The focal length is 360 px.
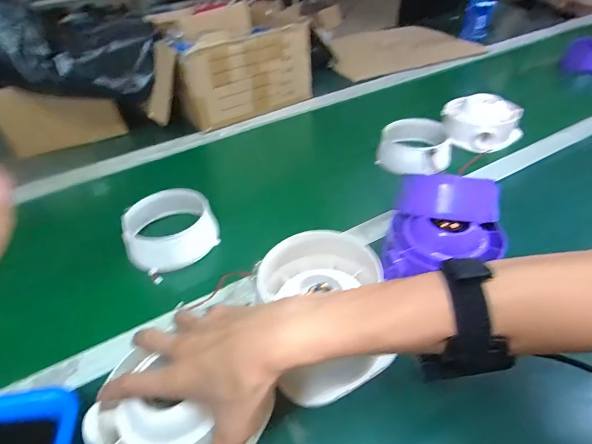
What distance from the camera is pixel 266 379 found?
0.25 m

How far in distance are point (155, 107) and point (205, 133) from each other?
11.3 centimetres

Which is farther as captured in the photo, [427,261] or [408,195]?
[408,195]

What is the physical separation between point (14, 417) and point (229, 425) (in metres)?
0.23

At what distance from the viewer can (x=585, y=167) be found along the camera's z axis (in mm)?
694

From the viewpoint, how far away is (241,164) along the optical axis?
2.776 ft

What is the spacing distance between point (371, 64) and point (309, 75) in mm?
389

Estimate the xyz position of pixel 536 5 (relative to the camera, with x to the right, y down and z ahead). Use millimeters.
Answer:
(870, -782, 1299)

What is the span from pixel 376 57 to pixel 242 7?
488 millimetres

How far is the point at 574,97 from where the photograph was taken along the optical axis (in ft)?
3.35

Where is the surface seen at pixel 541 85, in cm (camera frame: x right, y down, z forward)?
(74.2, -41.2, 108.6)

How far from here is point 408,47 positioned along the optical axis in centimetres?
111.9

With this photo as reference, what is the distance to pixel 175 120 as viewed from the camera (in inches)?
31.00

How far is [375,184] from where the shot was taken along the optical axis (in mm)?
955

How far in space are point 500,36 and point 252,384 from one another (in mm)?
1852

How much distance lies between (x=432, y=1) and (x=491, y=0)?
631mm

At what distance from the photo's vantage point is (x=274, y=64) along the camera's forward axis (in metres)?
0.77

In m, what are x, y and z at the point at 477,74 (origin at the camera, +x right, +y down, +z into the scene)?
(0.590, -0.480, 1.170)

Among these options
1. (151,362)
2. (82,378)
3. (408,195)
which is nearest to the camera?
(151,362)

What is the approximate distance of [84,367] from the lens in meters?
0.38

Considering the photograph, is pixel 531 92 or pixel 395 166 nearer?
pixel 395 166

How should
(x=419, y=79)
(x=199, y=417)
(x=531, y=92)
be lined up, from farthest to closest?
1. (x=531, y=92)
2. (x=419, y=79)
3. (x=199, y=417)

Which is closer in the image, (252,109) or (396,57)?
(252,109)
